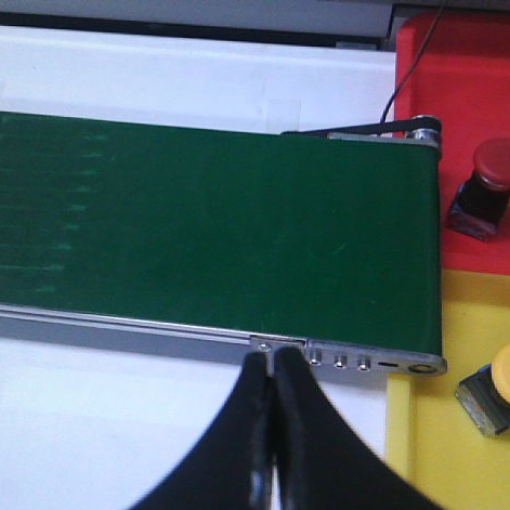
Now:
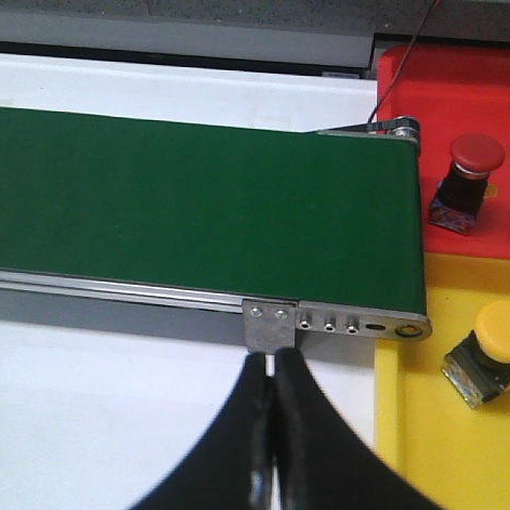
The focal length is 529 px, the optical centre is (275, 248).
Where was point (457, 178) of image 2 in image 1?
[479, 187]
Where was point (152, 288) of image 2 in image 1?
[158, 323]
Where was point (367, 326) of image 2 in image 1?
[379, 363]
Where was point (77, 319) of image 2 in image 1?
[85, 336]
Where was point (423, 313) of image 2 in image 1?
[439, 353]
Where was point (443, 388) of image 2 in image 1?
[456, 413]
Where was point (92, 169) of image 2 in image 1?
[91, 184]
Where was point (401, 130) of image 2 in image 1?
[420, 132]
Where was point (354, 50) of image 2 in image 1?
[371, 17]
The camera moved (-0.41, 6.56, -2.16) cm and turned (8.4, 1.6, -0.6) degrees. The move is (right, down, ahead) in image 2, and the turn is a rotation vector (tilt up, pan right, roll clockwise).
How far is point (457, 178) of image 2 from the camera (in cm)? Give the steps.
Match in image 1: (479, 187)
Lens distortion: small
Corrected for the turn = (479, 187) rotated by (-8.4, -1.6, 0.6) degrees = (461, 267)
Parallax in y = 267 - 178 = 89 px
Pixels from centre = 267 - 248 = 19 px
Depth = (focal length * move down - pixels from centre * move ahead) / parallax = (529 * 6.56 - 19 * (-2.16)) / 89 = (3470.24 - (-41.04)) / 89 = 3511.28 / 89 = 39.5 cm
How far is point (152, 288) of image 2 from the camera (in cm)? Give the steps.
Match in image 1: (158, 323)
Lens distortion: small
Corrected for the turn = (158, 323) rotated by (-8.4, -1.6, 0.6) degrees = (137, 404)
Parallax in y = 404 - 288 = 116 px
Pixels from centre = 404 - 248 = 156 px
Depth = (focal length * move down - pixels from centre * move ahead) / parallax = (529 * 6.56 - 156 * (-2.16)) / 116 = (3470.24 - (-336.96)) / 116 = 3807.2 / 116 = 32.8 cm
